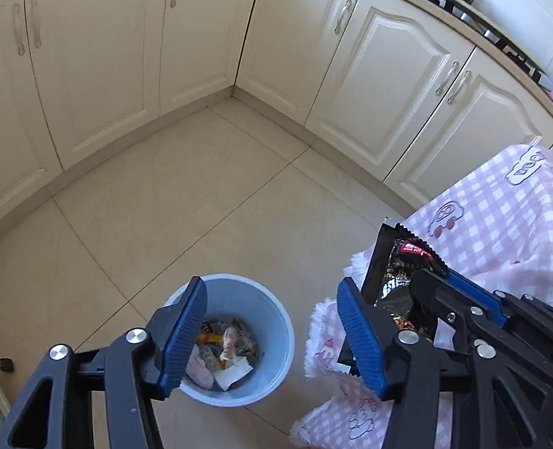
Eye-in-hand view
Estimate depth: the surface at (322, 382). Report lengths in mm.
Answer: 688 millimetres
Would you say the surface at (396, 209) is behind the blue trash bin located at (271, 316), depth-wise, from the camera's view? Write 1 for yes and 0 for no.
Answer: 1
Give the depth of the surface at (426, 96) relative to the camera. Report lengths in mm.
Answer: 779 millimetres
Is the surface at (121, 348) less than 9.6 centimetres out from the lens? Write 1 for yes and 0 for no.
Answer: 1
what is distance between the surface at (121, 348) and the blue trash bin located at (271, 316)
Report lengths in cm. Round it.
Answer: 50 centimetres
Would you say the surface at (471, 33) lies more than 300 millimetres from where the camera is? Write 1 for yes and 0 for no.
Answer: 1
